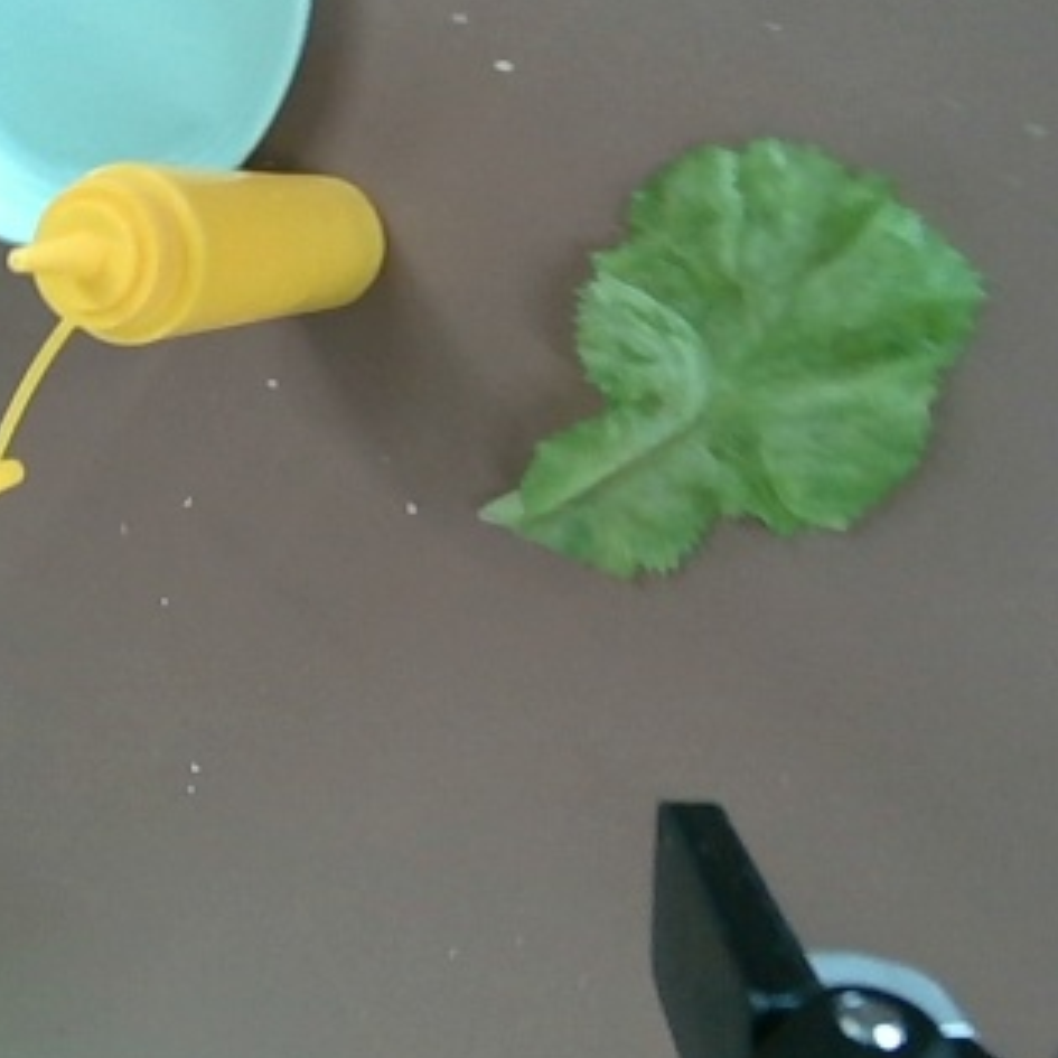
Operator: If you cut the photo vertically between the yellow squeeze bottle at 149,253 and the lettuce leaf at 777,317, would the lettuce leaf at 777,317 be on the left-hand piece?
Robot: no
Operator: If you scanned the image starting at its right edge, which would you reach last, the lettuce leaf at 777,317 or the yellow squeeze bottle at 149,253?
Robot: the yellow squeeze bottle
